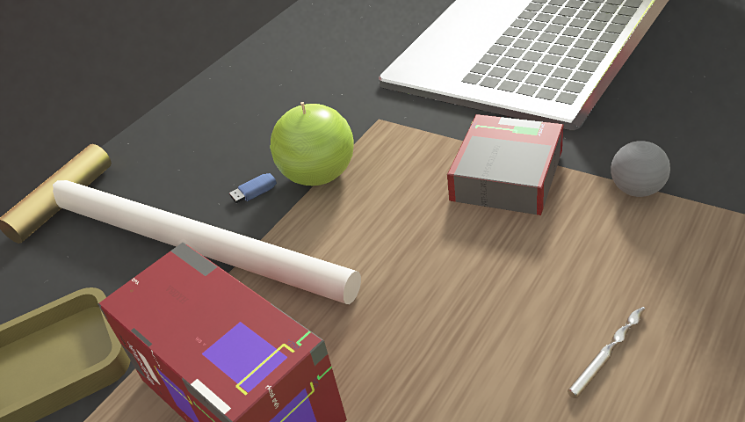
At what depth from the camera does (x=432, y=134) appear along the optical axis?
26.13 inches

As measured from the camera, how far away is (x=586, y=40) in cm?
72.8

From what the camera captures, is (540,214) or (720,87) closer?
(540,214)

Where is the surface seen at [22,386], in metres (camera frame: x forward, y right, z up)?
(0.511, -0.245, -0.123)

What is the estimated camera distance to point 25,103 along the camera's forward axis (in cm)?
264.4

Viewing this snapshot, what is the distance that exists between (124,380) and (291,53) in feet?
1.437

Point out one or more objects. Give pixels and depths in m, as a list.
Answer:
- box (506,163): 0.573 m
- plug (253,188): 0.630 m

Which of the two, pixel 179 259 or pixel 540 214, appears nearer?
pixel 179 259

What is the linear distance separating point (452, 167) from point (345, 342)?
0.169m

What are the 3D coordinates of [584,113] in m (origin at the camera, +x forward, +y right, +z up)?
(0.624, 0.182, 0.083)

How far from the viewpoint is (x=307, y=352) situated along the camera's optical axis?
39.6 cm

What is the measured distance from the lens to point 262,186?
63.2cm

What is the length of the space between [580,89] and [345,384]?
362 mm

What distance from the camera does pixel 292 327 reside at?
41.1 centimetres

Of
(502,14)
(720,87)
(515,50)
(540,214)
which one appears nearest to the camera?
(540,214)

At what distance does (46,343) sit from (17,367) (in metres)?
0.025

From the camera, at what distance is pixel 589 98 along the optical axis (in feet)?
2.009

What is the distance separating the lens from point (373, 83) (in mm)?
747
